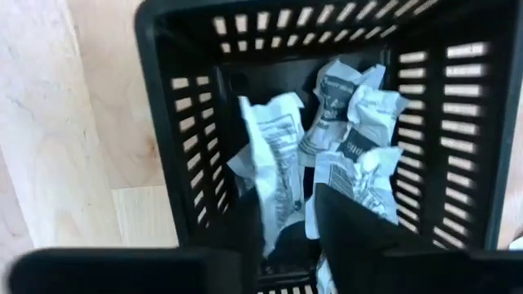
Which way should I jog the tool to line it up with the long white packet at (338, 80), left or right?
right
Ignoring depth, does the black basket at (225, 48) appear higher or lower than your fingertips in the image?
higher
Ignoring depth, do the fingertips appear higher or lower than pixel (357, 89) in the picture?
lower
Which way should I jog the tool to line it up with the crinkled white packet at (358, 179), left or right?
right
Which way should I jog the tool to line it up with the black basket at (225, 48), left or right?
left
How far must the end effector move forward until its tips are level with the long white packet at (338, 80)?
around 2.9 centimeters
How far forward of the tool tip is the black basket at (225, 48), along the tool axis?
around 1.9 centimeters
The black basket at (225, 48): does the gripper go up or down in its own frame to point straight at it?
up
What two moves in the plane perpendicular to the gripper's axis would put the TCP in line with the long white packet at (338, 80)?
right 2.5 centimeters; up 4.2 centimeters
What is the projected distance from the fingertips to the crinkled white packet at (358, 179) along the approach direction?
around 1.3 centimeters
